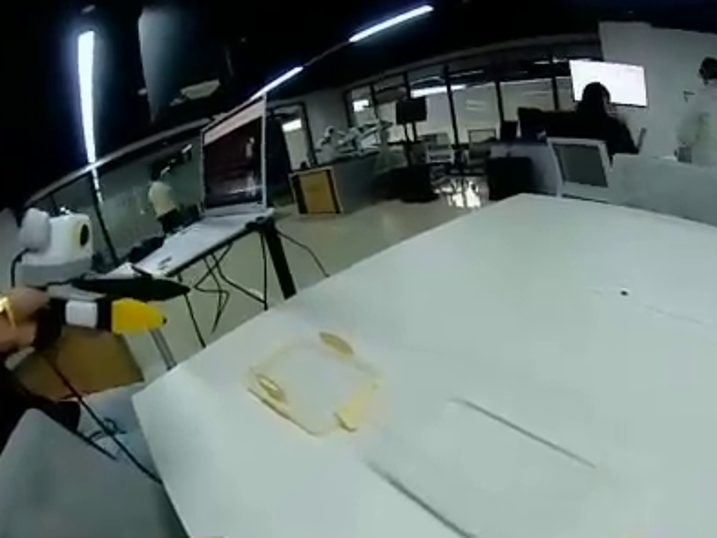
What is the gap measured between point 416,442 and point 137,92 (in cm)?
532.5

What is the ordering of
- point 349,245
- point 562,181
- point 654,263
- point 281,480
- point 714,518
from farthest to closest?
point 349,245 → point 562,181 → point 654,263 → point 281,480 → point 714,518

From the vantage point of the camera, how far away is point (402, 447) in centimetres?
30.2

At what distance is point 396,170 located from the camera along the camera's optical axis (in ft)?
15.51

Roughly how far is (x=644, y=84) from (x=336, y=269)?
2.71 m

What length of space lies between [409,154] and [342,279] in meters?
4.30

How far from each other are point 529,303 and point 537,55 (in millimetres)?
4990

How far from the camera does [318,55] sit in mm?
4590

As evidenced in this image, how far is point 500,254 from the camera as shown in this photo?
26.73 inches

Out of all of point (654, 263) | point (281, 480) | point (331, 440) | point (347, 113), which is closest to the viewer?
point (281, 480)

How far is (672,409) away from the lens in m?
0.25

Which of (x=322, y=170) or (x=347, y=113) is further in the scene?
(x=347, y=113)

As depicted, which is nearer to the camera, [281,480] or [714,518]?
[714,518]

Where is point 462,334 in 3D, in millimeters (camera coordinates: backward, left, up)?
(-449, -126, -78)

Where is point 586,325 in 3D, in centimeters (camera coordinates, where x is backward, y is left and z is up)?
(-40.5, -27.5, -5.8)

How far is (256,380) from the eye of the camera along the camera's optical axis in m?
0.46

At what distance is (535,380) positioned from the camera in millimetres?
340

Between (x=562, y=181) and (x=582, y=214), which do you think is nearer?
(x=582, y=214)

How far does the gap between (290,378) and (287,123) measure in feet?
18.35

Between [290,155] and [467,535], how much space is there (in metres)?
5.74

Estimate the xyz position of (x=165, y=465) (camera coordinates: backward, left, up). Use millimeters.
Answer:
(-349, 225, -200)

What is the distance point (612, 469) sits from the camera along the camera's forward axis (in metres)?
0.22

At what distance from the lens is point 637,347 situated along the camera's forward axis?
1.122 ft
